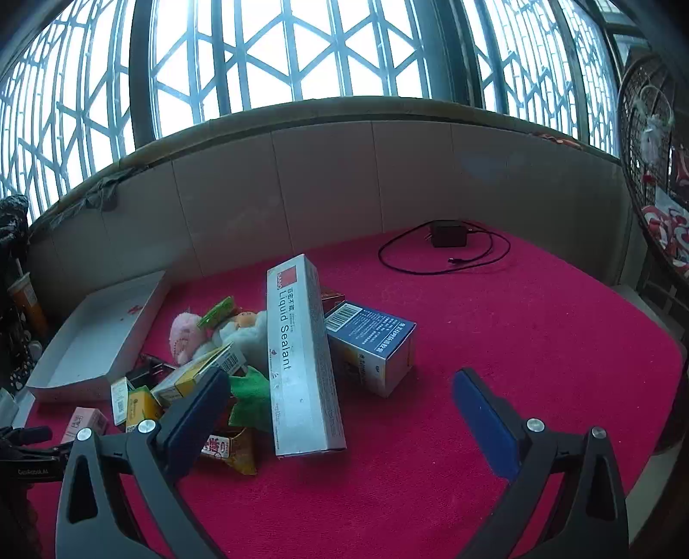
In this image, the depth of the surface at x=437, y=345 is roughly 26.2 centimeters.
How much farther the tray at x=142, y=318 is than the dark blue box at x=379, y=348 from the camera: 12.6 centimeters.
The distance between the lens and the long liquid sealant box at x=299, y=357 is 18.7 centimeters.
Of the surface at x=244, y=441 and the surface at x=526, y=249, the one farther from the camera is the surface at x=526, y=249.
